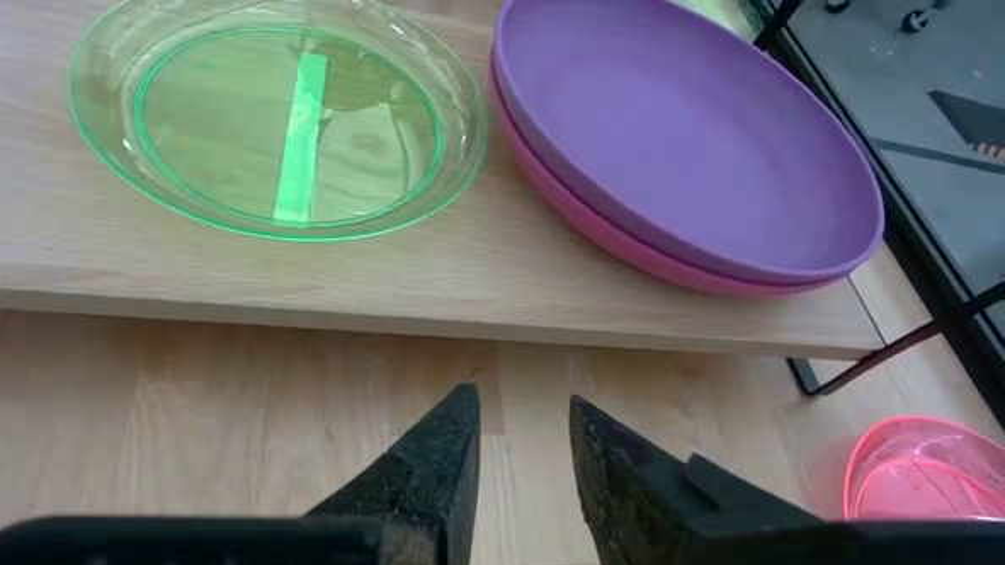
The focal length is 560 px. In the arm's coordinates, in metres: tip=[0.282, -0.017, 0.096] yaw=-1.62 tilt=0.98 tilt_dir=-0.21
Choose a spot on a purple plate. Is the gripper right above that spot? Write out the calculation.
Purple plate: at (674, 126)
Spot straight below the gripper: (447, 494)
Error right in the picture ≈ 0.112 m
Error up in the picture ≈ 0.192 m
Picture right, in the arm's axes = (cos(yaw), sin(yaw)) = (cos(-1.62), sin(-1.62)) = (-0.049, -0.999)
Picture up, in the arm's axes = (-sin(yaw), cos(yaw)) = (0.999, -0.049)
Move = error right · picture right + error up · picture up = 0.112 · (-0.049, -0.999) + 0.192 · (0.999, -0.049) = (0.186, -0.121) m
New position = tip + move = (0.282, -0.017) + (0.186, -0.121) = (0.468, -0.138) m
Distance to move = √(0.186² + (-0.121)²) = 0.222 m
Lined up (within 0.02 m)? 0.222 ≥ 0.02, so no
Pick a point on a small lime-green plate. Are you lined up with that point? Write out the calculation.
Small lime-green plate: at (281, 113)
Spot straight below the gripper: (447, 494)
Error right in the picture ≈ -0.073 m
Error up in the picture ≈ 0.148 m
Picture right, in the arm's axes = (cos(yaw), sin(yaw)) = (cos(-1.62), sin(-1.62)) = (-0.049, -0.999)
Picture up, in the arm's axes = (-sin(yaw), cos(yaw)) = (0.999, -0.049)
Move = error right · picture right + error up · picture up = -0.073 · (-0.049, -0.999) + 0.148 · (0.999, -0.049) = (0.151, 0.066) m
New position = tip + move = (0.282, -0.017) + (0.151, 0.066) = (0.433, 0.049) m
Distance to move = √(0.151² + 0.066²) = 0.165 m
Lined up (within 0.02 m)? 0.165 ≥ 0.02, so no
